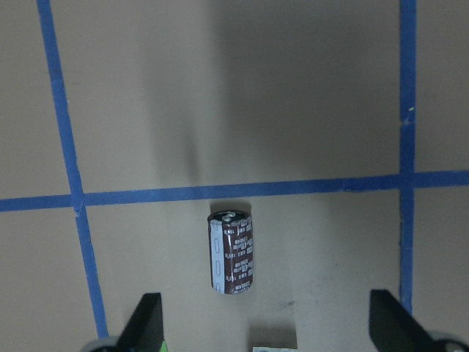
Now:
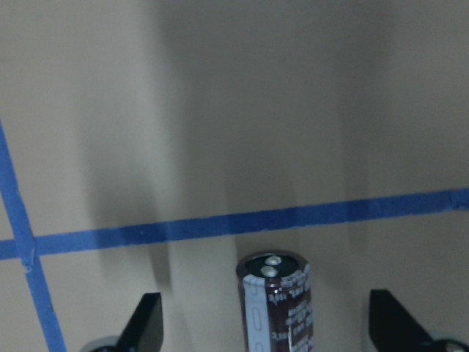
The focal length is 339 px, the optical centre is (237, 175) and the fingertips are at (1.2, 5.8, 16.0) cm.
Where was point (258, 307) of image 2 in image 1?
[217, 238]
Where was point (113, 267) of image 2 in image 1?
[132, 217]
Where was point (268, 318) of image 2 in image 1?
[223, 245]
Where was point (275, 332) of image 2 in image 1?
[226, 253]
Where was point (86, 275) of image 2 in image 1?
[114, 221]
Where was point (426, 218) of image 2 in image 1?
[327, 195]
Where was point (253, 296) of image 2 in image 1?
[215, 231]
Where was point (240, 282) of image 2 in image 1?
[209, 224]
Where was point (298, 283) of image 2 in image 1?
[242, 225]
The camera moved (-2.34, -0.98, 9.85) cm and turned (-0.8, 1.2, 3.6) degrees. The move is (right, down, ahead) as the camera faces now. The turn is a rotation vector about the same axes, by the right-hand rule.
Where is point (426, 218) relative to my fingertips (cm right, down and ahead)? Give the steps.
Same point in image 1: (327, 195)
Lens distortion: small
Corrected for the turn = (327, 195) rotated by (0.8, -1.2, -3.6) degrees = (320, 185)
Parallax in x = 320 - 426 = -106 px
Pixels from centre = 320 - 237 = 83 px
Depth = (focal length * move right - pixels from centre * move ahead) / parallax = (339 * (-2.34) - 83 * 9.85) / (-106) = (-793.26 - 817.55) / (-106) = -1610.81 / (-106) = 15.2 cm
Right of the camera = (x - centre x) * depth / focal length = (426 - 237) * 15.2 / 339 = 8.5 cm
Down from the camera = (y - centre y) * depth / focal length = (218 - 175) * 15.2 / 339 = 1.9 cm
From the fingertips = (right, down, depth) - fingertips = (8.5, 1.9, 15.2) - (1.2, 5.8, 16.0) = (7.3, -3.9, -0.8) cm
Between the fingers? no
